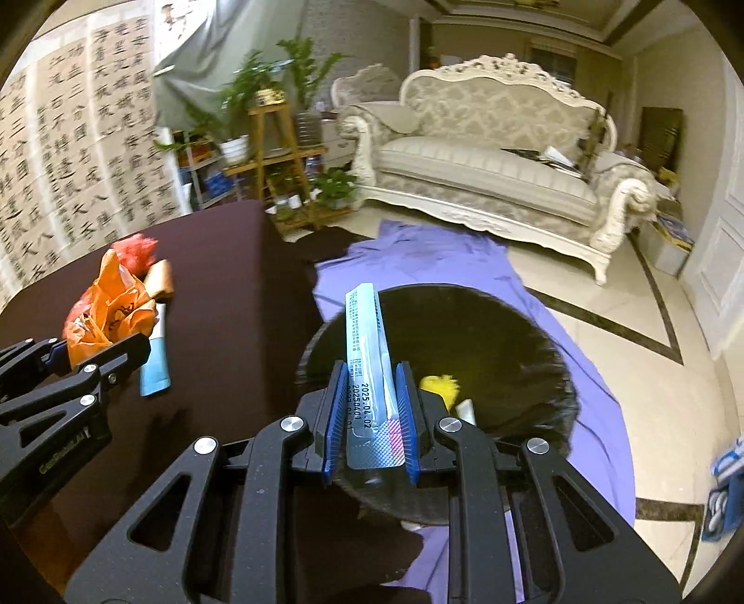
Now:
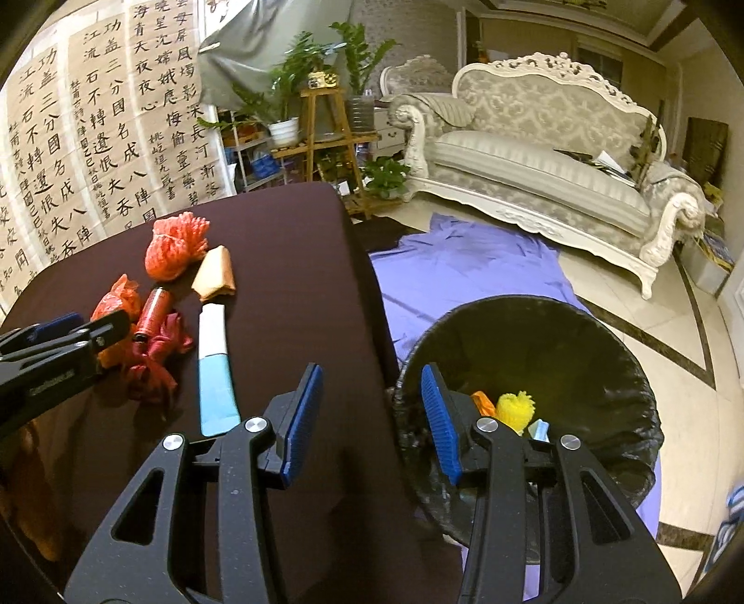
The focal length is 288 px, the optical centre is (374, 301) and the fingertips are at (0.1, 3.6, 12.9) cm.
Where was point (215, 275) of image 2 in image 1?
[157, 283]
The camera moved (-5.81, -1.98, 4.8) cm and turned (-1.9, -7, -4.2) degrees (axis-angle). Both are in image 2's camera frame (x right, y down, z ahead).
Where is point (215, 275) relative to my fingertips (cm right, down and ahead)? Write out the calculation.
Same point in image 1: (157, 283)
Lens distortion: too large to triangulate
Estimated depth ≈ 19.1 cm
Right of the camera ≈ -11.9 cm
Down from the camera ≈ -1.9 cm
Offset = (right, down, depth) - fingertips = (-11.9, -1.9, 19.1) - (0.1, 3.6, 12.9) = (-12.0, -5.5, 6.2) cm
Between the fingers? no
